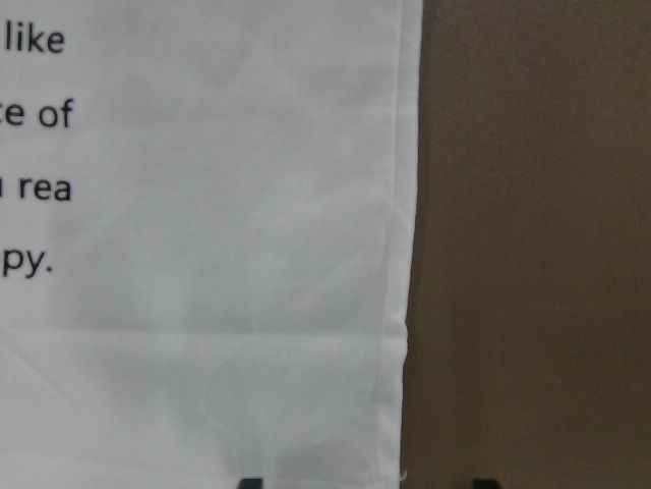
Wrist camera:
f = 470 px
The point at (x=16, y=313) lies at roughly 14.9 centimetres from the camera.
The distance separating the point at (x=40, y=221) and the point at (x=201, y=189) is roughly 5.2 centimetres.
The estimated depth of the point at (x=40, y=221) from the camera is 14.6 centimetres.
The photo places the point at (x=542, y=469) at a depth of 15.3 centimetres.
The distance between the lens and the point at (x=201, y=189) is 14.6 centimetres.
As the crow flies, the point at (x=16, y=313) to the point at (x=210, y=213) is 7.0 centimetres.
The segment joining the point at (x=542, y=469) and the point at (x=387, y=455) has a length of 5.1 centimetres.
